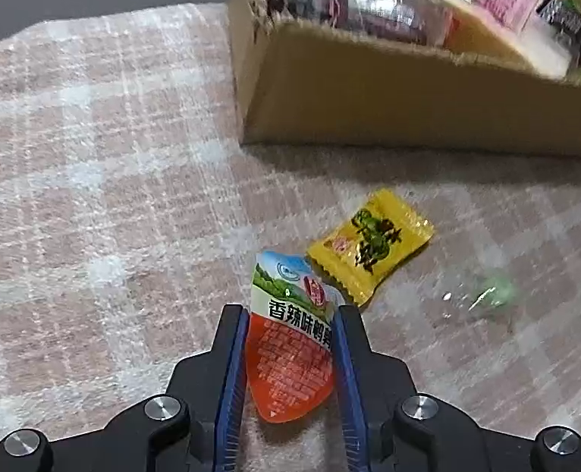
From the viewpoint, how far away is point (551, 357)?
0.173 meters

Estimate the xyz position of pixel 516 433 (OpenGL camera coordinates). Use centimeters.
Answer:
(8.8, -7.9, -15.6)

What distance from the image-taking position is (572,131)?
0.190m

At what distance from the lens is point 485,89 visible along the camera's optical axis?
15.1 cm

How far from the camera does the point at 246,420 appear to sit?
0.139 meters

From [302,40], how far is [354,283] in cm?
8.0

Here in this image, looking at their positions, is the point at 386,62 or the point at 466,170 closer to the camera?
the point at 386,62

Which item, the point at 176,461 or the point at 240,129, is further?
the point at 240,129

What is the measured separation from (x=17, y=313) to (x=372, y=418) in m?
0.116

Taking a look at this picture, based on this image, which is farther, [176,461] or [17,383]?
[17,383]

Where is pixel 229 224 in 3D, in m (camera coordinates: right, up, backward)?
(-0.021, 0.004, -0.163)

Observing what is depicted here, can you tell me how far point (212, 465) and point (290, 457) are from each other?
0.244 ft

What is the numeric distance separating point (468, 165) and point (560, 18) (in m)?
0.100

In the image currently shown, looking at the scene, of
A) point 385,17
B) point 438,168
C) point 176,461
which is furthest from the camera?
point 438,168

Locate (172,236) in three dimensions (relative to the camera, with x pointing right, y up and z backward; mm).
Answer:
(-40, 0, -157)

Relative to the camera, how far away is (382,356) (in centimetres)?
10.0

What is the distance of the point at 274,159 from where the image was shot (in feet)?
0.585

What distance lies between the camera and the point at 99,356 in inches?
5.32

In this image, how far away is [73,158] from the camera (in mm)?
158

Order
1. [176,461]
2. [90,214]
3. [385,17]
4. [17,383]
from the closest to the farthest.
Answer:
[176,461]
[17,383]
[90,214]
[385,17]

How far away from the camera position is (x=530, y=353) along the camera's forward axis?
17.1 centimetres

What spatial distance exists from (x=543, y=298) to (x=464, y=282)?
4.4cm

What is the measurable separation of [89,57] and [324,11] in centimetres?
10.2
